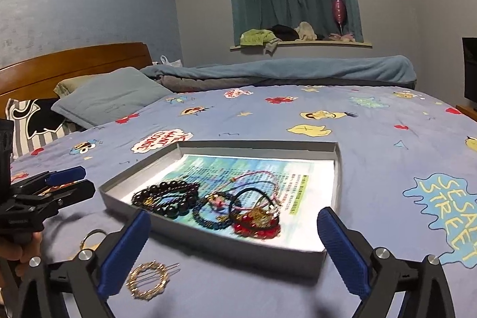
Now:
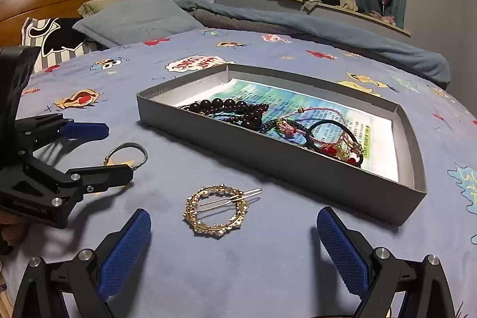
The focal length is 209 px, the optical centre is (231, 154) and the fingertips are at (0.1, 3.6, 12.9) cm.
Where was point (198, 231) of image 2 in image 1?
[135, 295]
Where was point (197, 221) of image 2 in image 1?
[134, 289]
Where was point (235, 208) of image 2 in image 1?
[160, 278]
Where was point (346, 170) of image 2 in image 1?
[248, 245]
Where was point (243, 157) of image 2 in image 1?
[174, 238]
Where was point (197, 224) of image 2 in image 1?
[134, 290]
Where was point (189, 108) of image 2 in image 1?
[140, 195]
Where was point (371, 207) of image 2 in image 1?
[280, 267]
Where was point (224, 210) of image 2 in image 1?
[154, 280]
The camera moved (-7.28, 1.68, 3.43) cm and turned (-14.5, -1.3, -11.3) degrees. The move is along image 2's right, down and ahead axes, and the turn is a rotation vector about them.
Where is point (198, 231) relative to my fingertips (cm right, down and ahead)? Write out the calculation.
Match in image 1: (135, 295)
Lens distortion: too large to triangulate
Estimated depth ≈ 11.7 cm
Right of the camera ≈ -2.0 cm
Down from the camera ≈ 4.6 cm
Offset = (right, down, depth) - fingertips = (-2.0, 4.6, 11.7) - (0.1, 3.6, 12.9) = (-2.1, 1.0, -1.2) cm
Would the fingertips close on that exact spot? maybe
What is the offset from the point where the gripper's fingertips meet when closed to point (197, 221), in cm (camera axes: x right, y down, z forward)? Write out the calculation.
Match in image 1: (134, 289)
Lens distortion: too large to triangulate
Estimated depth ≈ 12.2 cm
Right of the camera ≈ -2.1 cm
Down from the camera ≈ 4.2 cm
Offset = (right, down, depth) - fingertips = (-2.1, 4.2, 12.2) - (0.1, 3.6, 12.9) = (-2.2, 0.6, -0.7) cm
Would the fingertips close on that exact spot? maybe
